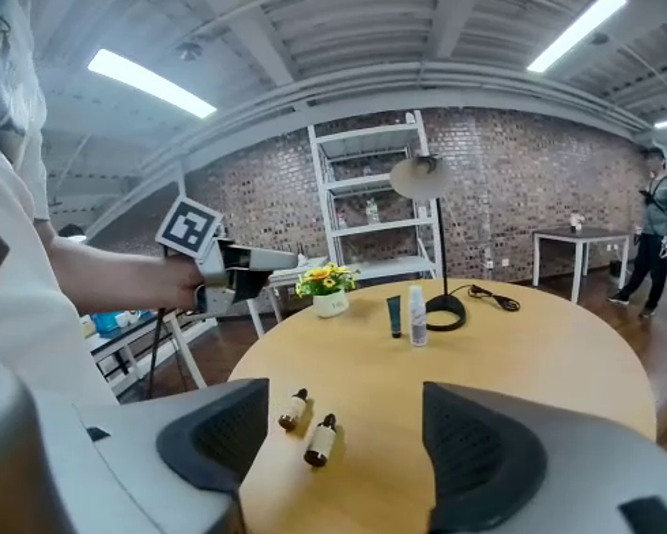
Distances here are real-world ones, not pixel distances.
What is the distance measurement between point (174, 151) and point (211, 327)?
2662mm

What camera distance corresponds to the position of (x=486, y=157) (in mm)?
2002

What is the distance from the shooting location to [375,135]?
5.621 feet

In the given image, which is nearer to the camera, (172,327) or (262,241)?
(172,327)

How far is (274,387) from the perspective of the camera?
15.33 inches

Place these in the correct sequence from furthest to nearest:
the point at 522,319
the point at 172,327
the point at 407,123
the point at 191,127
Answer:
the point at 191,127, the point at 407,123, the point at 172,327, the point at 522,319

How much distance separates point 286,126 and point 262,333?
8.348 feet

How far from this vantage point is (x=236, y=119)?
2081mm

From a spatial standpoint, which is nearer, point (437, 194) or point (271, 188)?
point (437, 194)

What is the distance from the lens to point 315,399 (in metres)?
0.34

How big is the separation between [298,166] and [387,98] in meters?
1.39

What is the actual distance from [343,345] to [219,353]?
7.340 ft

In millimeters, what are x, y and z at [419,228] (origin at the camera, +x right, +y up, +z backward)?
(1016, 471, -2294)

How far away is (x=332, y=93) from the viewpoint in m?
1.94

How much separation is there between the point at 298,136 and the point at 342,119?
22.99 inches

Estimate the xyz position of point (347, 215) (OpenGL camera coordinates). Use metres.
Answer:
(0.168, 0.616, -2.434)

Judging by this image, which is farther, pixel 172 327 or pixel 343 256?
pixel 343 256

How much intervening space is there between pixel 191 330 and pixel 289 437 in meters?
3.28

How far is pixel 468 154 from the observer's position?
204.7 centimetres

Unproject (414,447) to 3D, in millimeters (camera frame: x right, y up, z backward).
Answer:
(107, -244, -206)

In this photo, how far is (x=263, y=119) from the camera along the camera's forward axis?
237.1 centimetres

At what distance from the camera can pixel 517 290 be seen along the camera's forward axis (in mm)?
577

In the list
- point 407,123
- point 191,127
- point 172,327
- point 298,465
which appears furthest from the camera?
point 191,127
